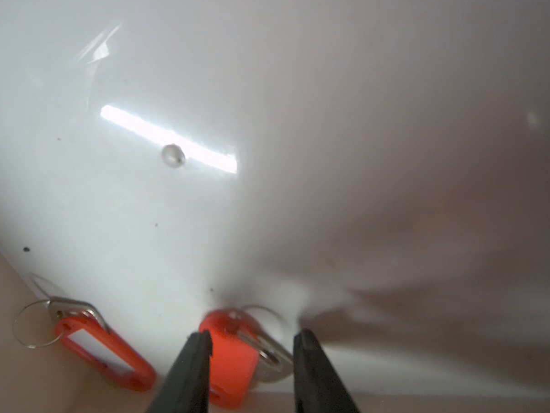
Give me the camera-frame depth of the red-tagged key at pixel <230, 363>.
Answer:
10.2 centimetres
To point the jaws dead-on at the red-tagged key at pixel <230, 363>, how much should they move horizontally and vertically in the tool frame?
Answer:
left 0.6 centimetres / down 1.0 centimetres
